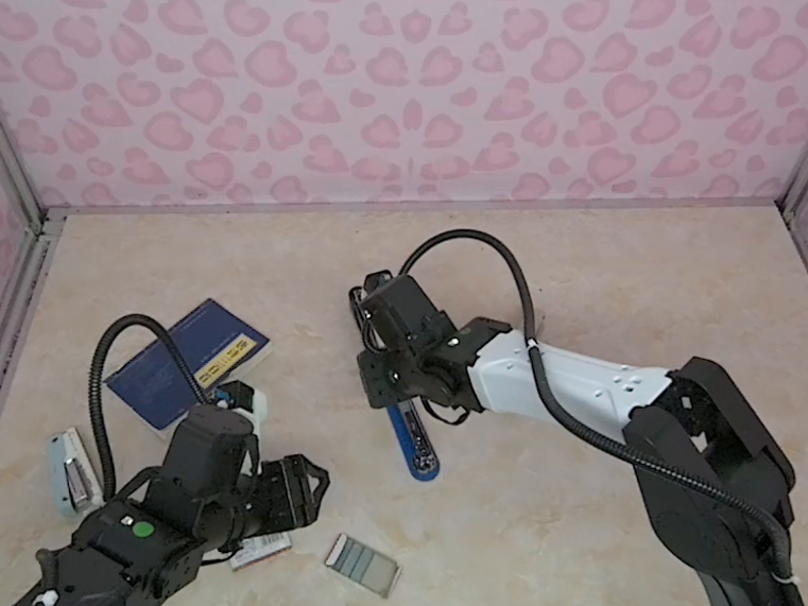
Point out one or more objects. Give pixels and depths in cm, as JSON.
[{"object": "red white staple box", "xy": [253, 550], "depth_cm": 88.3}, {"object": "staple tray with staples", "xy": [372, 570], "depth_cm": 87.4}, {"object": "dark blue booklet", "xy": [220, 346], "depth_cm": 105.0}, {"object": "small white clip object", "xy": [73, 470], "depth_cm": 94.6}]
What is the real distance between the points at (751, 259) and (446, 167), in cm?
48.0
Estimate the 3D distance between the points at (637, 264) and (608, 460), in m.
0.706
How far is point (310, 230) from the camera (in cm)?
120.8
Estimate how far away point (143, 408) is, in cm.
99.5
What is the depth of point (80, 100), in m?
1.101
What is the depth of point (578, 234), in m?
1.211
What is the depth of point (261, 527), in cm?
73.7
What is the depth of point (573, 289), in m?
1.136
